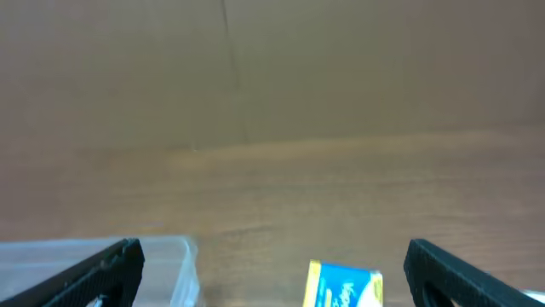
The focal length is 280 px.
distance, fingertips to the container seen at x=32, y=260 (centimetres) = 39.4
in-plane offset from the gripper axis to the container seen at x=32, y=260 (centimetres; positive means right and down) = -29.5, 19.1
